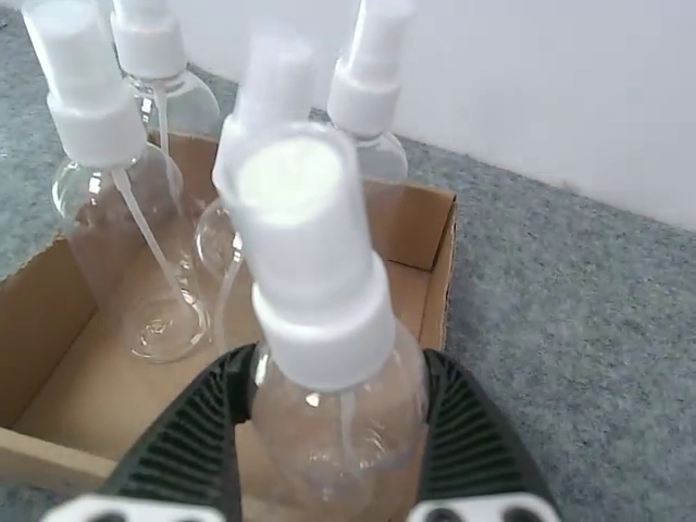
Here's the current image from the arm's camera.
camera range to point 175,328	0.230 m
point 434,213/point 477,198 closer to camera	point 434,213
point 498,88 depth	0.319 m
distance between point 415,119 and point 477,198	0.077 m
